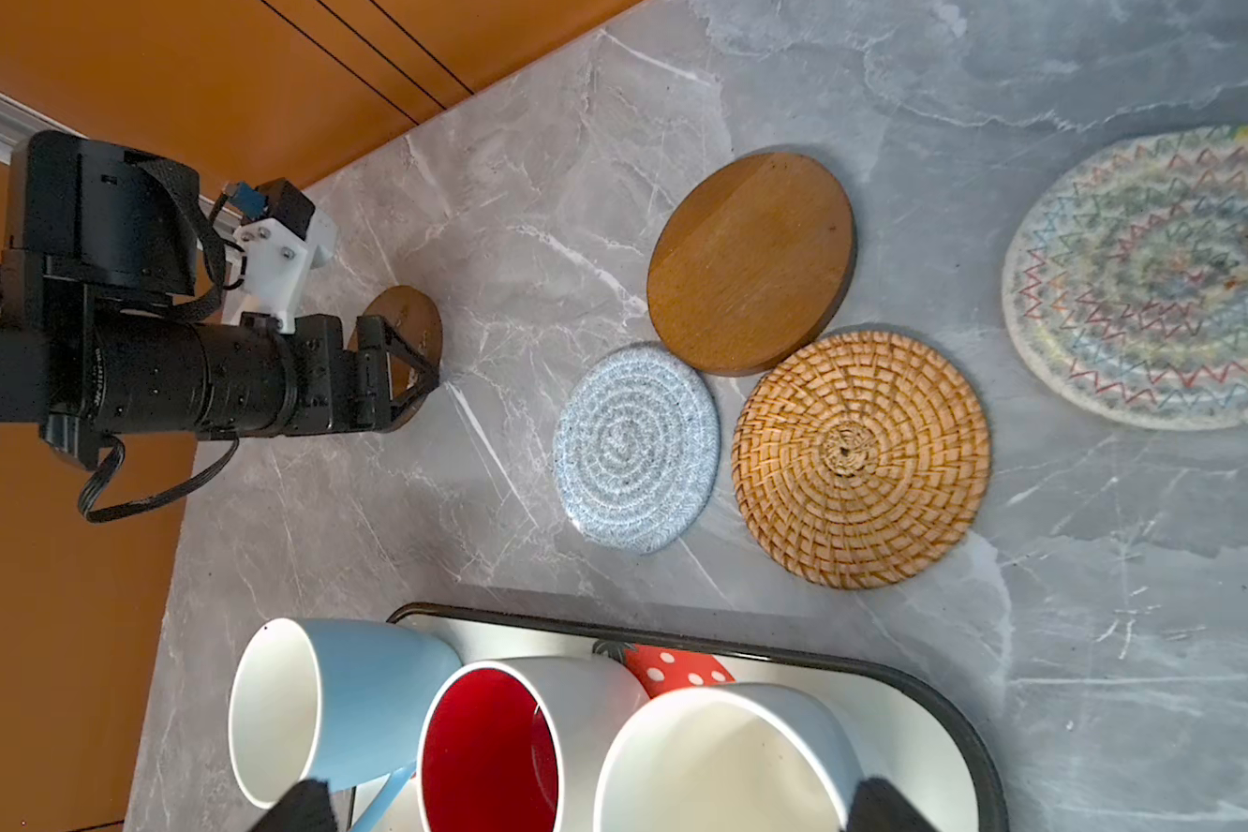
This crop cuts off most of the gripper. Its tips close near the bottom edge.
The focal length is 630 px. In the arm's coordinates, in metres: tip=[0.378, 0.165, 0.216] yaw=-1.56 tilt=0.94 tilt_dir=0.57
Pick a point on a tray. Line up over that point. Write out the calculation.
Tray: at (916, 740)
Spot straight below the gripper: (809, 736)
Offset right in the image ≈ 0.011 m
Offset up in the image ≈ -0.009 m
Image right, in the arm's axes = (cos(yaw), sin(yaw)) = (cos(-1.56), sin(-1.56)) = (0.011, -1.000)
Image up, in the arm's axes = (-sin(yaw), cos(yaw)) = (1.000, 0.011)
Move = offset right × image right + offset up × image up = 0.011 × (0.011, -1.000) + (-0.009) × (1.000, 0.011) = (-0.009, -0.011) m
Target = tip + move = (0.378, 0.165) + (-0.009, -0.011) = (0.369, 0.154) m
Length of the move = √((-0.009)² + (-0.011)²) = 0.014 m
Lined up already (within 0.02 m)? 0.014 < 0.02, so yes
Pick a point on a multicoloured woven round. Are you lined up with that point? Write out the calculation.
Multicoloured woven round: at (1210, 275)
Spot straight below the gripper: (809, 736)
Offset right in the image ≈ 0.123 m
Offset up in the image ≈ 0.136 m
Image right, in the arm's axes = (cos(yaw), sin(yaw)) = (cos(-1.56), sin(-1.56)) = (0.011, -1.000)
Image up, in the arm's axes = (-sin(yaw), cos(yaw)) = (1.000, 0.011)
Move = offset right × image right + offset up × image up = 0.123 × (0.011, -1.000) + 0.136 × (1.000, 0.011) = (0.137, -0.122) m
Target = tip + move = (0.378, 0.165) + (0.137, -0.122) = (0.515, 0.043) m
Length of the move = √(0.137² + (-0.122)²) = 0.183 m
Lined up (within 0.02 m)? 0.183 ≥ 0.02, so no
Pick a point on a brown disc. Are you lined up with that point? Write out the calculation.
Brown disc: at (748, 275)
Spot straight below the gripper: (809, 736)
Offset right in the image ≈ -0.039 m
Offset up in the image ≈ 0.190 m
Image right, in the arm's axes = (cos(yaw), sin(yaw)) = (cos(-1.56), sin(-1.56)) = (0.011, -1.000)
Image up, in the arm's axes = (-sin(yaw), cos(yaw)) = (1.000, 0.011)
Move = offset right × image right + offset up × image up = -0.039 × (0.011, -1.000) + 0.190 × (1.000, 0.011) = (0.190, 0.041) m
Target = tip + move = (0.378, 0.165) + (0.190, 0.041) = (0.568, 0.206) m
Length of the move = √(0.190² + 0.041²) = 0.194 m
Lined up (within 0.02 m)? 0.194 ≥ 0.02, so no
